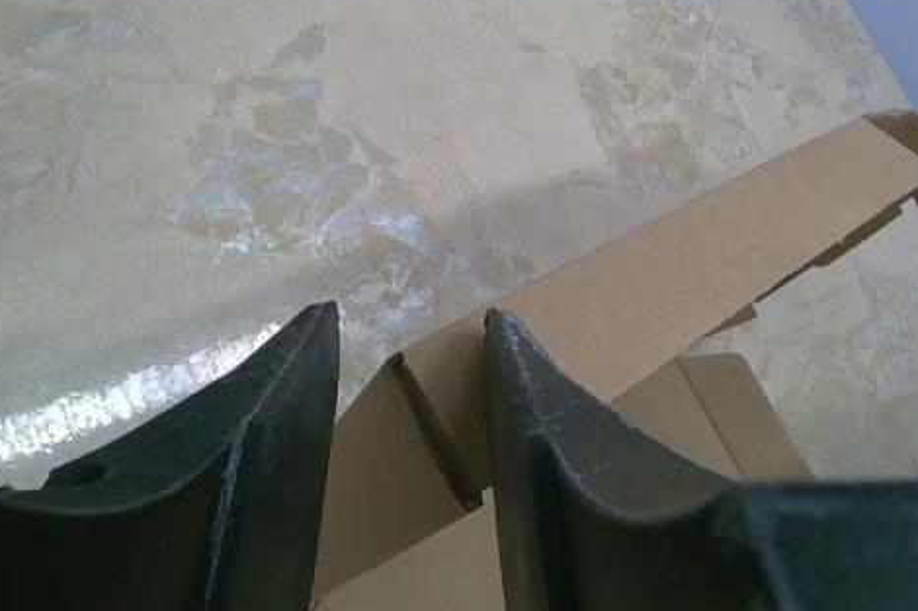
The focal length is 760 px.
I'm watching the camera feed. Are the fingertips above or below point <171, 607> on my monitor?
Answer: Above.
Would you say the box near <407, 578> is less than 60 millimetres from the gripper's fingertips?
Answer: No.
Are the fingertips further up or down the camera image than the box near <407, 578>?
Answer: Up.
